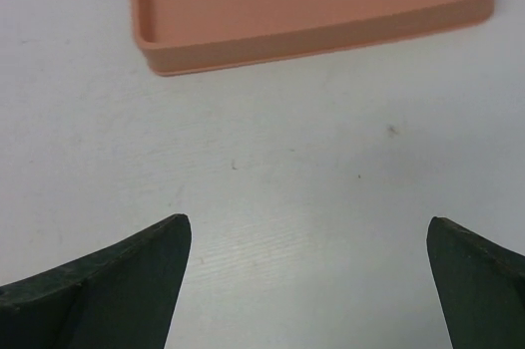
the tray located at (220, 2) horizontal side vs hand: Left.
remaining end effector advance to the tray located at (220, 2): 289 mm.
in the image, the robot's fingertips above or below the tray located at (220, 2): Below.
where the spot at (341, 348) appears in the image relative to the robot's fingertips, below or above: Below.
